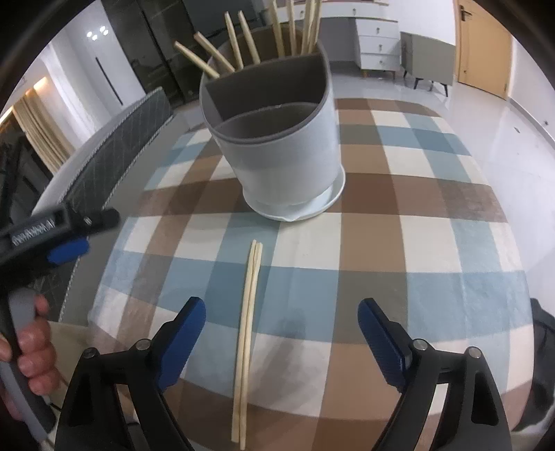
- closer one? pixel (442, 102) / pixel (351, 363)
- Pixel (351, 363)
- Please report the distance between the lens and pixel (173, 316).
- 19.1 centimetres
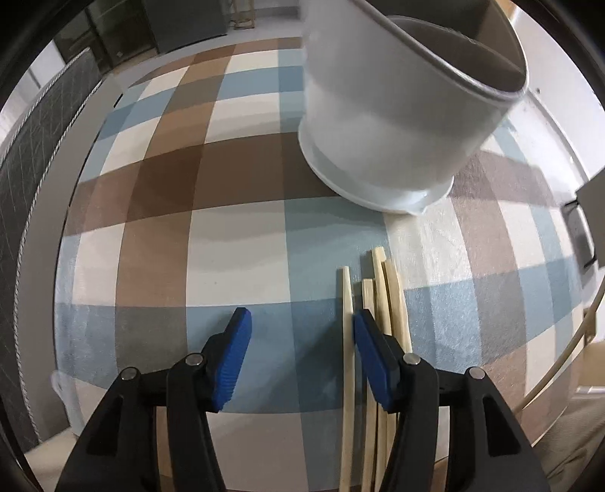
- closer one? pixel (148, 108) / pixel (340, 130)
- Pixel (340, 130)
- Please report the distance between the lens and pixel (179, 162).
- 15.4 centimetres
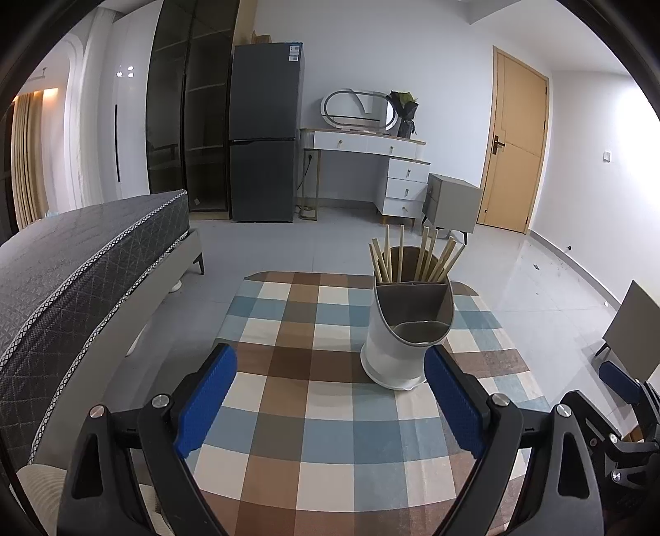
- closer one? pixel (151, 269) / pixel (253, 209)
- Pixel (151, 269)
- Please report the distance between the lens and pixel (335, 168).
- 215.5 centimetres
